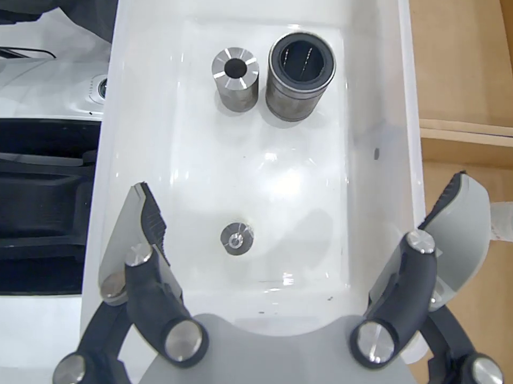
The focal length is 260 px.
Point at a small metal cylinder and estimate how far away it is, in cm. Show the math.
Pixel: (301, 60)
Edges: (267, 74), (331, 80)
Apparent size = sqrt((331 - 267)^2 + (80 - 74)^2) = 64 px
Physical size ≈ 4.8 cm
Depth = focal length * physical size / apparent size = 260 * 4.8 / 64 = 19.5 cm
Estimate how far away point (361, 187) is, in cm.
23.6
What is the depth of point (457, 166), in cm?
26.6
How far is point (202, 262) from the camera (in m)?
0.229
